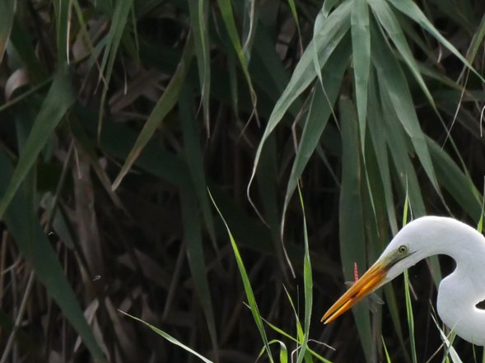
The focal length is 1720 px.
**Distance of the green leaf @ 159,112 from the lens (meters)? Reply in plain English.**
Relative to the camera, the green leaf @ 159,112 sits at a depth of 2.59 m.

